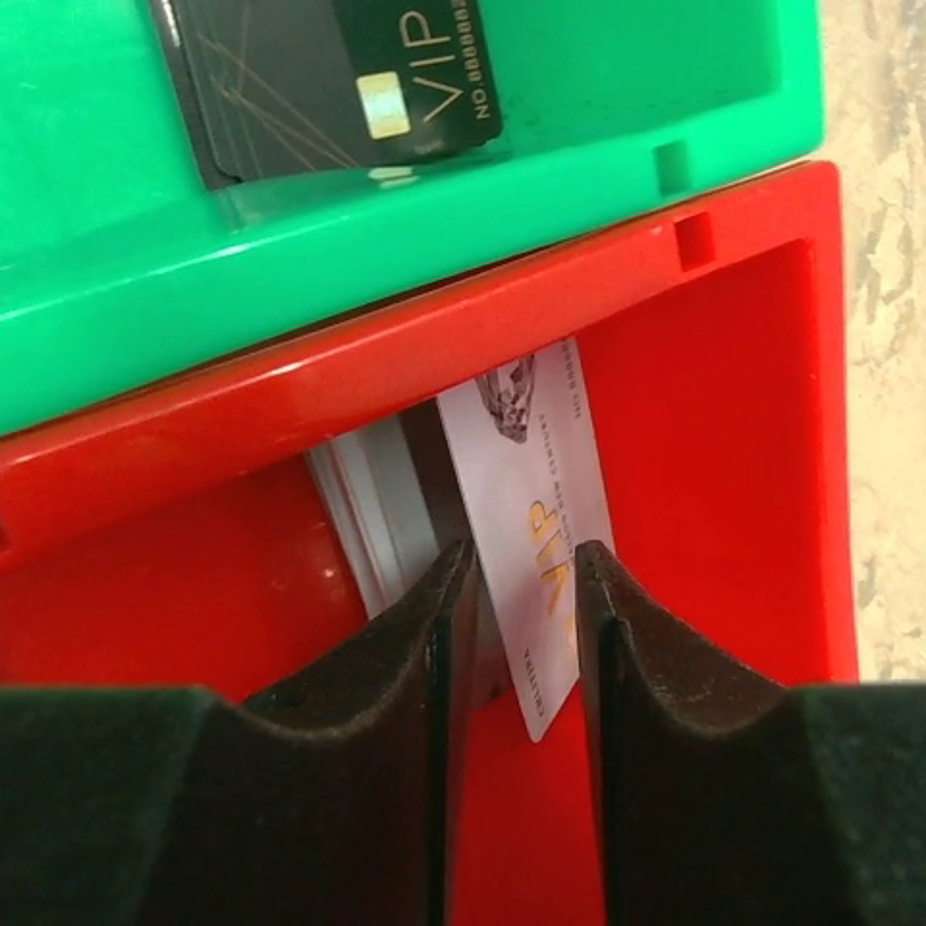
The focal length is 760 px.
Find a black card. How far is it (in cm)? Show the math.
Position in the image: (301, 85)
Edge pixels: (180, 94), (486, 60)
Apparent size = sqrt((486 - 180)**2 + (94 - 60)**2) = 308 px
Real size ~ 6.0 cm
Distance from the camera = focal length * real size / apparent size = 760 * 6.0 / 308 = 14.8 cm
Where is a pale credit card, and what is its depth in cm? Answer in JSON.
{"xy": [521, 438], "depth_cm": 15.1}
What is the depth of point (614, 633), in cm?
9.5
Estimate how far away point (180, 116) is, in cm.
12.9
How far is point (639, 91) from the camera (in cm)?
12.8
